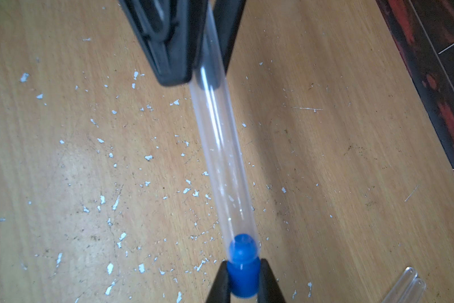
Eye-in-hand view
Can I get the width of the stopper? 1.5 cm
